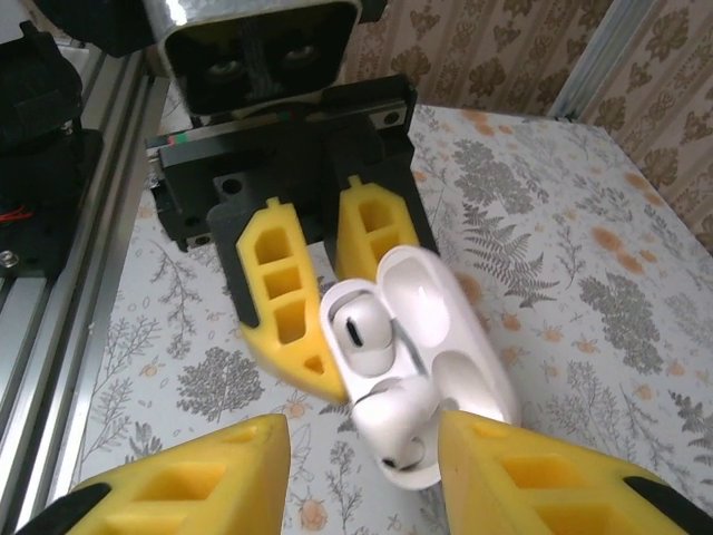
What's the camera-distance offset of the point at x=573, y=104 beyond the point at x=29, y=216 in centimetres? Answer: about 42.1 cm
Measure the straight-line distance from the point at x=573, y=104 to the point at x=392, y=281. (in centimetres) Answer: about 83.7 cm
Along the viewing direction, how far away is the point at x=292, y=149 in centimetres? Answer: about 14.4 cm
